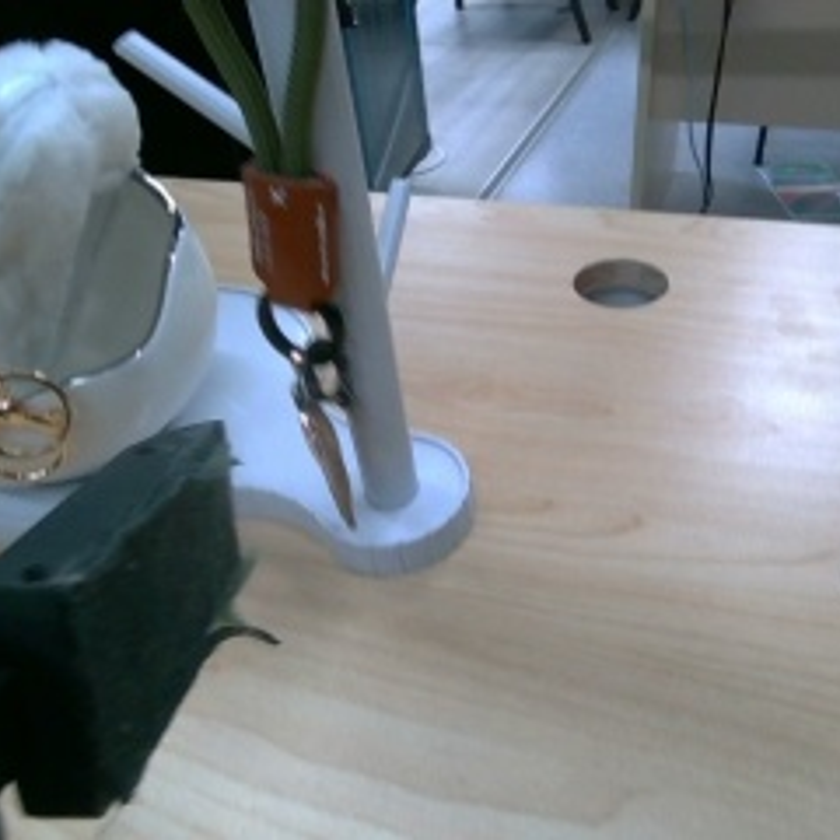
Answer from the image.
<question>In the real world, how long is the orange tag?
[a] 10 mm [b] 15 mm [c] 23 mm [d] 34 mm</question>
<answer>[d]</answer>
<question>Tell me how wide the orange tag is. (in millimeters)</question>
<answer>21 mm</answer>
